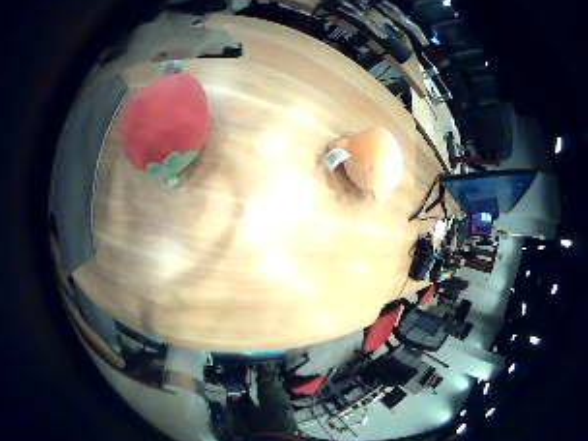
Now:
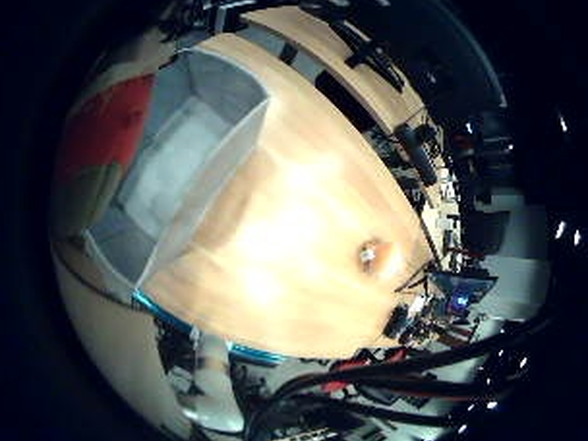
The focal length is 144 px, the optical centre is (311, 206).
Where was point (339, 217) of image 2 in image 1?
[257, 110]
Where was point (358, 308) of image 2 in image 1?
[361, 257]
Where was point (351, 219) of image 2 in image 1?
[283, 109]
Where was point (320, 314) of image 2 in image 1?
[291, 285]
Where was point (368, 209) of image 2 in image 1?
[315, 92]
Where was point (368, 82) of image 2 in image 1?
out of view
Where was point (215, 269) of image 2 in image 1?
[120, 254]
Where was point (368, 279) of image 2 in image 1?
[360, 206]
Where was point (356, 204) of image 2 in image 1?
[287, 86]
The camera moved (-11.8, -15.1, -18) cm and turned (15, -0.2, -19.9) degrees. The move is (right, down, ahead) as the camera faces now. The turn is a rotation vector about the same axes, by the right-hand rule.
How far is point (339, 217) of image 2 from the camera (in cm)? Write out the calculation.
Same point in image 1: (257, 110)
Lens distortion: too large to triangulate
Depth ≈ 41.2 cm
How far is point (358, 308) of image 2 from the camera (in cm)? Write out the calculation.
Same point in image 1: (361, 257)
Lens distortion: too large to triangulate
Depth ≈ 44.9 cm
